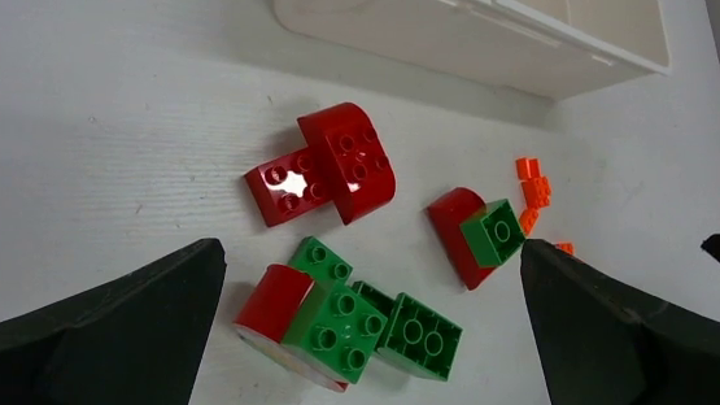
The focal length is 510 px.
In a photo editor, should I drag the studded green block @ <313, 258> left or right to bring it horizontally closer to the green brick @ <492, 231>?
right
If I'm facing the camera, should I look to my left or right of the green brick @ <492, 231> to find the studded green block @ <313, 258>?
right
